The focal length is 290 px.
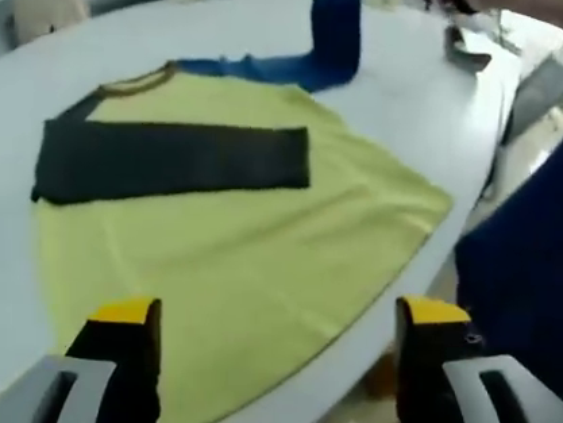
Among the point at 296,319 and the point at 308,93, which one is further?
the point at 308,93

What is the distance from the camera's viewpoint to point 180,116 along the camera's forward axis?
1.046 ft

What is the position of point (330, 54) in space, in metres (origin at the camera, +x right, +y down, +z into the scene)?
(0.083, -0.260, 0.426)

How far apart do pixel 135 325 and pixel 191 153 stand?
0.219 meters

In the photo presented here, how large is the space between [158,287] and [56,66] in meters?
0.591

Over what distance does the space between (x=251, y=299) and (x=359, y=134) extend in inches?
9.31

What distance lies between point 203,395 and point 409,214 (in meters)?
0.231

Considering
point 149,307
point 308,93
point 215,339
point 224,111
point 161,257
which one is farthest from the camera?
point 308,93

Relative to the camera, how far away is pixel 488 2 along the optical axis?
24.2 cm

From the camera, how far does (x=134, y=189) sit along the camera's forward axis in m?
0.238

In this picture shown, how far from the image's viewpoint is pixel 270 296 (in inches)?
7.78

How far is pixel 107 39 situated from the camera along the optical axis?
0.519m

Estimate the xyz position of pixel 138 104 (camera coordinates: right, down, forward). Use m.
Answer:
(-0.192, -0.137, 0.330)

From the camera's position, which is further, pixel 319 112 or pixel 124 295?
pixel 319 112

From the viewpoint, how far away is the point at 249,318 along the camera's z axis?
0.186 meters

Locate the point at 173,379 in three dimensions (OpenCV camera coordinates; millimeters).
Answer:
(-67, 109, 151)

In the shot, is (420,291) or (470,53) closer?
(420,291)

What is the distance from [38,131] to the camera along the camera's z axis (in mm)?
285

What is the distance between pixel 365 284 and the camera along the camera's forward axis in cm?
20.9

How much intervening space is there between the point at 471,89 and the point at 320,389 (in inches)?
26.09

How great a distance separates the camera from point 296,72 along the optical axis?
42.4 cm

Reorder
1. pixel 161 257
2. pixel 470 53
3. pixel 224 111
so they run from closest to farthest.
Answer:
1. pixel 161 257
2. pixel 224 111
3. pixel 470 53

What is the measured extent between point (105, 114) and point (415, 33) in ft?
3.262
